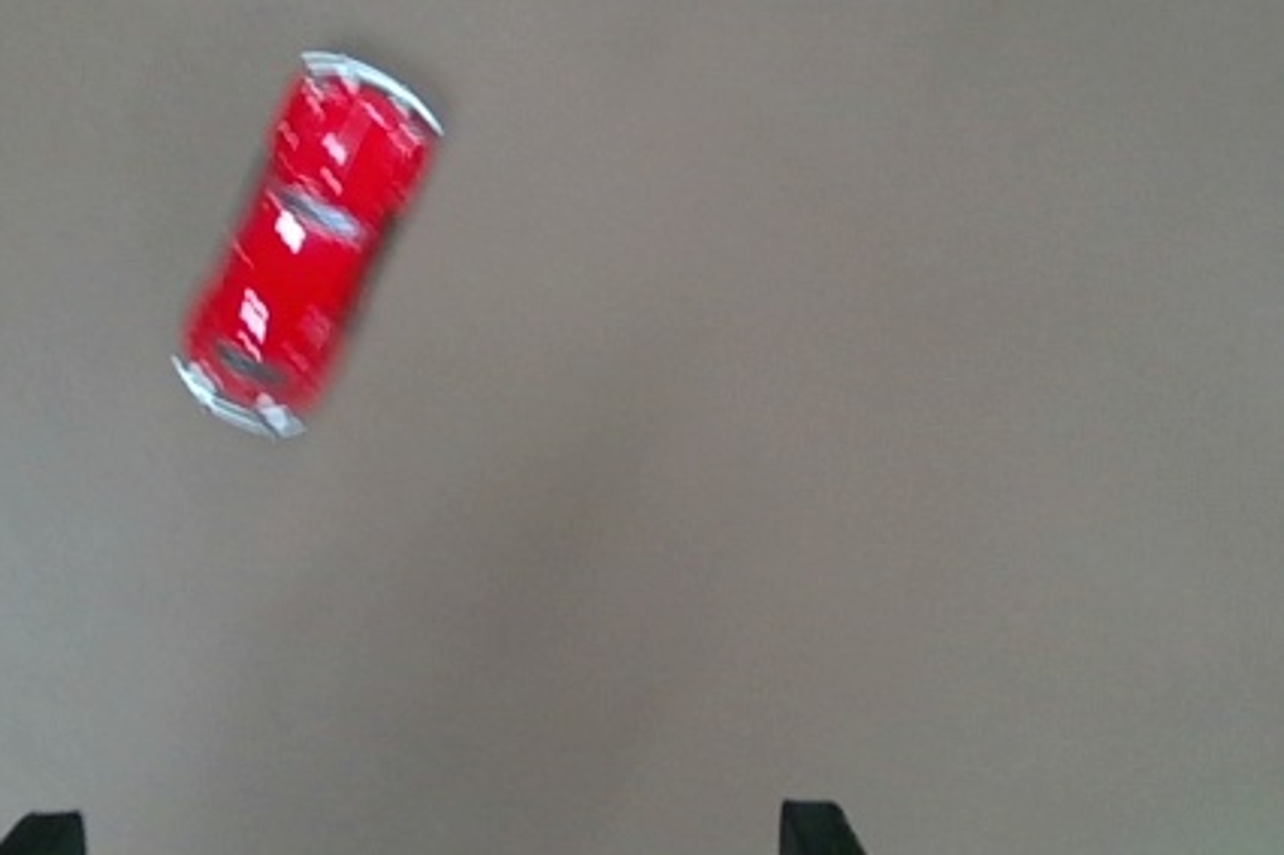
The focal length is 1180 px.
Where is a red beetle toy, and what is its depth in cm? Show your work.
Pixel: (354, 140)
Endpoints: (228, 422), (383, 74)
Span in the image = √((383 − 228)² + (422 − 74)²) = 381 px
Real span ≈ 12.3 cm
Distance = focal length × real span / span in the image = 1180 × 12.3 / 381 = 38.1 cm
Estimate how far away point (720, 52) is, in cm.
36.9
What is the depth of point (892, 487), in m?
0.417
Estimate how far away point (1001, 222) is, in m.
0.393
